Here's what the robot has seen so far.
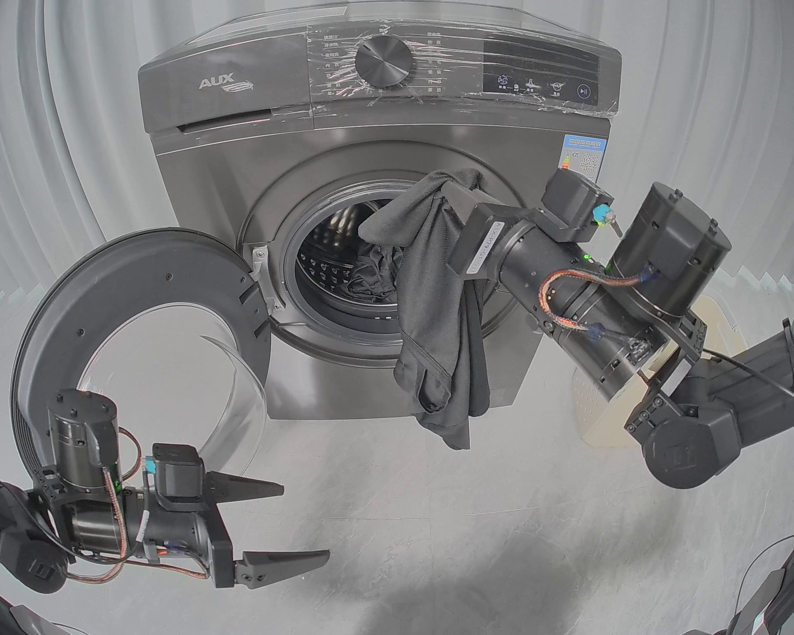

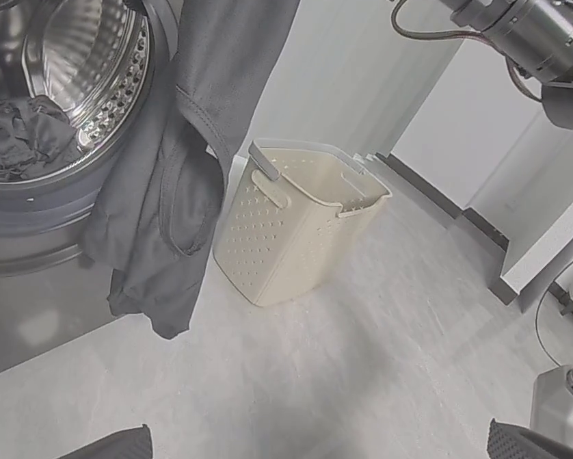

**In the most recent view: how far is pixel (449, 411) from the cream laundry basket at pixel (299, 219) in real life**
28.5 in

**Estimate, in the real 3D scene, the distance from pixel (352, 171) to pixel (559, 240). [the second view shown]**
47.9 in

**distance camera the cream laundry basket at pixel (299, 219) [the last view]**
29.3 in

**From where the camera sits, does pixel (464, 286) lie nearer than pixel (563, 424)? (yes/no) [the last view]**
No

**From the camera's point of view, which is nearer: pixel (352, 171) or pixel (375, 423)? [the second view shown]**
Pixel (375, 423)

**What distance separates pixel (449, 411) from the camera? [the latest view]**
35.1 in

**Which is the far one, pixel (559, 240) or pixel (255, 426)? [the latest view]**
Pixel (559, 240)

